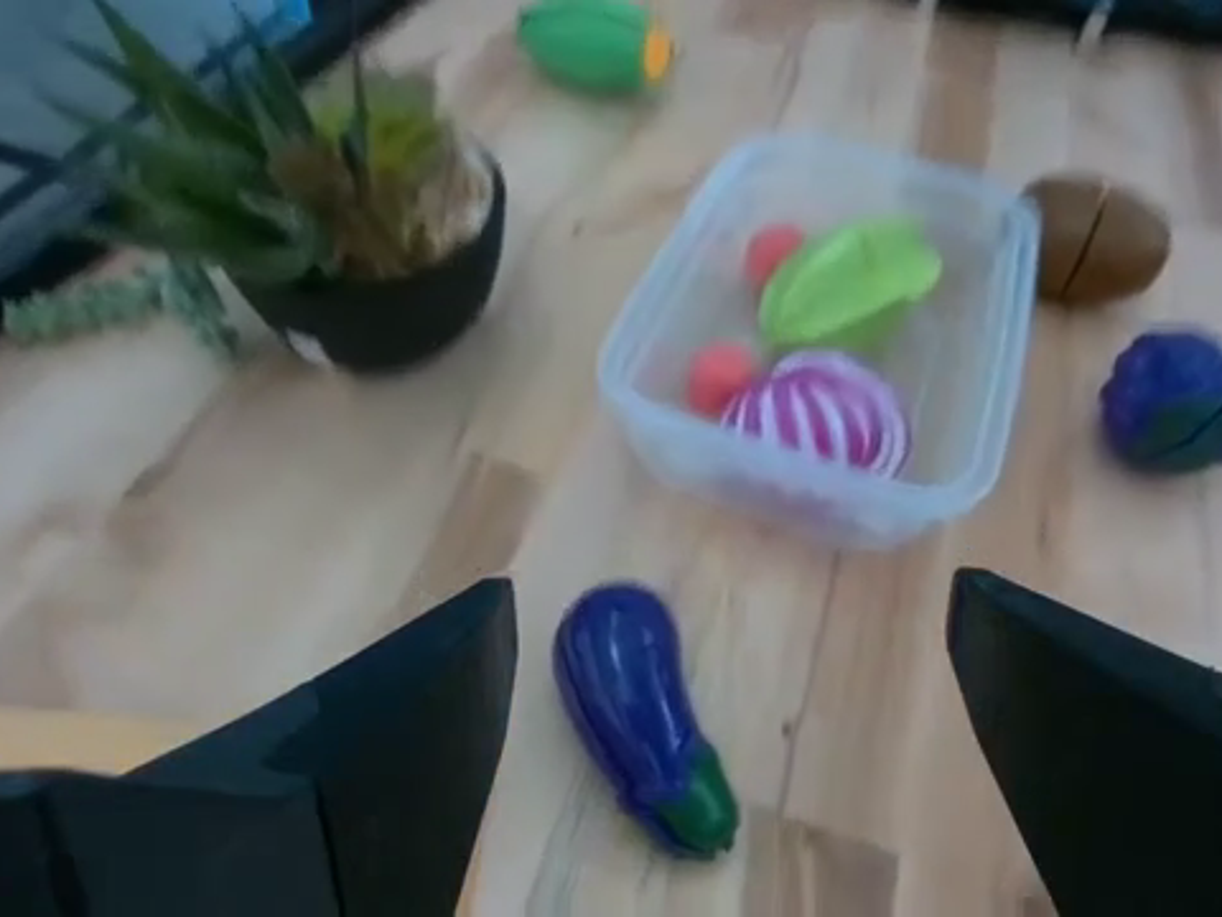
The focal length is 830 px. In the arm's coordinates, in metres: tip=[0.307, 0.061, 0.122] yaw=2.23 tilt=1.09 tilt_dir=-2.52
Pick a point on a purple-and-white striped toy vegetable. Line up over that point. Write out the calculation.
Purple-and-white striped toy vegetable: at (818, 406)
Spot straight below the gripper: (656, 897)
Offset right in the picture ~ 0.045 m
Offset up in the picture ~ 0.127 m
Picture right, in the arm's axes = (cos(yaw), sin(yaw)) = (cos(2.23), sin(2.23)) = (-0.612, 0.790)
Picture up, in the arm's axes = (-sin(yaw), cos(yaw)) = (-0.790, -0.612)
Move = offset right * picture right + offset up * picture up = 0.045 * (-0.612, 0.790) + 0.127 * (-0.790, -0.612) = (-0.128, -0.042) m
Target = tip + move = (0.307, 0.061) + (-0.128, -0.042) = (0.179, 0.019) m
Length of the move = sqrt((-0.128)**2 + (-0.042)**2) = 0.135 m
Already lined up (within 0.02 m)? 0.135 >= 0.02, so no
